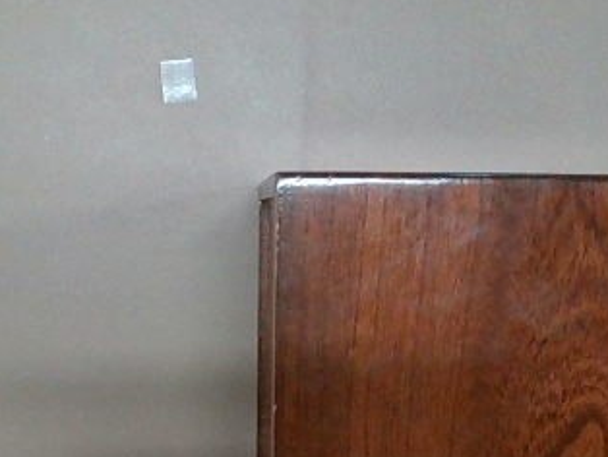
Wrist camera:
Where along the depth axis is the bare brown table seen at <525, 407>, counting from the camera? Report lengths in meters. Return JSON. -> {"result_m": 0.373}
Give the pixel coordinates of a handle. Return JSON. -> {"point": null}
